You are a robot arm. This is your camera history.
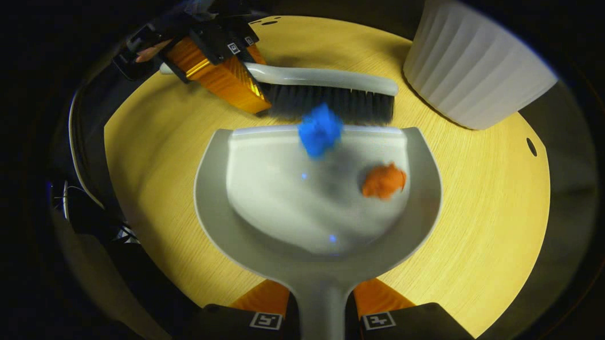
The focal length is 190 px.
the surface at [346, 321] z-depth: 62mm.
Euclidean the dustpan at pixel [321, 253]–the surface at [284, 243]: 34mm.
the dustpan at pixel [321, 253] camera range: 144mm.
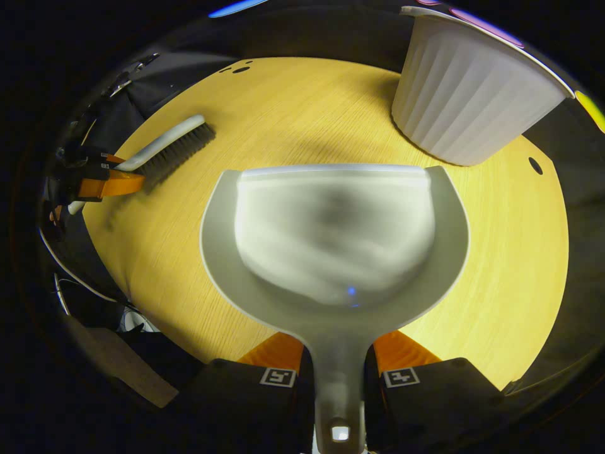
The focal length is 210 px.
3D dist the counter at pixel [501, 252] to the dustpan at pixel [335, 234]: 226mm.
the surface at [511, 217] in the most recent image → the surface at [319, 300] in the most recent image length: 295mm.
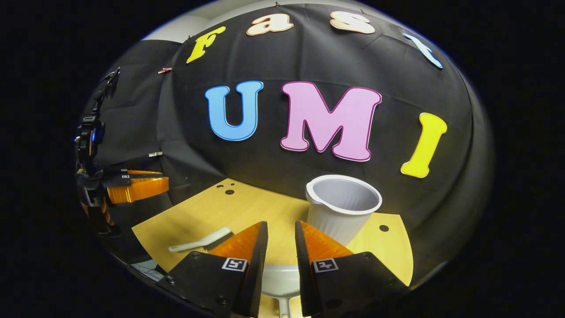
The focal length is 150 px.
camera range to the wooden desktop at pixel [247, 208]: 523mm.
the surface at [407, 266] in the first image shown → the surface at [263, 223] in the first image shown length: 153mm.
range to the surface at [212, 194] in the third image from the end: 152mm.
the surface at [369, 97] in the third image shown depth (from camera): 340mm.
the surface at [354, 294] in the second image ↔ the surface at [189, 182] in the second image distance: 261mm.
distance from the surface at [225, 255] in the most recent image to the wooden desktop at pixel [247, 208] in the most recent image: 483mm.
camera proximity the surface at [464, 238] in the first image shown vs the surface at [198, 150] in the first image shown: The surface at [464, 238] in the first image shown.
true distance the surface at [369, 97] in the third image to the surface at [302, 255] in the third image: 479mm.
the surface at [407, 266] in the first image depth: 138mm.
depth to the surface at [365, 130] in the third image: 398mm.
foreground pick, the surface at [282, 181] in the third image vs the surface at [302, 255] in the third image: The surface at [302, 255] in the third image.
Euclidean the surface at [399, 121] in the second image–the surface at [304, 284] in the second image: 253mm.
